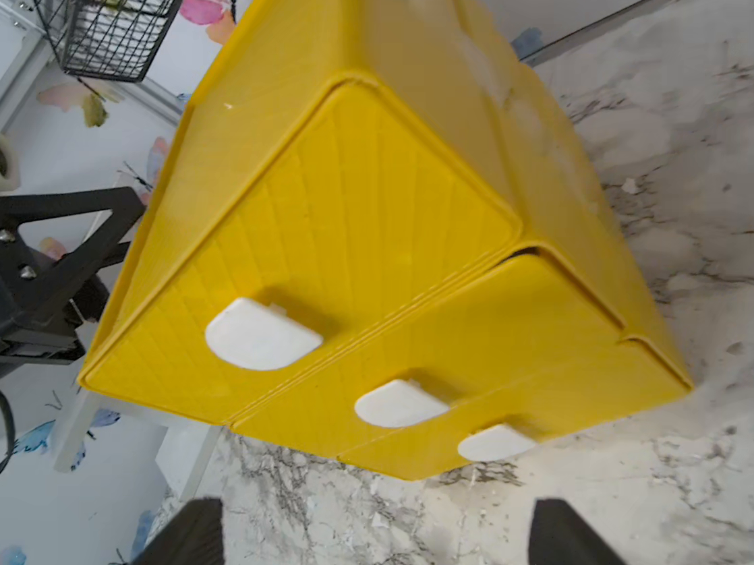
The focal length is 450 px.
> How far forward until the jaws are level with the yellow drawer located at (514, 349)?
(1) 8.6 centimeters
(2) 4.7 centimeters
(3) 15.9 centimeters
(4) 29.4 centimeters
(1) 8.6 centimeters
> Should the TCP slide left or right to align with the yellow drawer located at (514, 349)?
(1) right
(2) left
(1) right
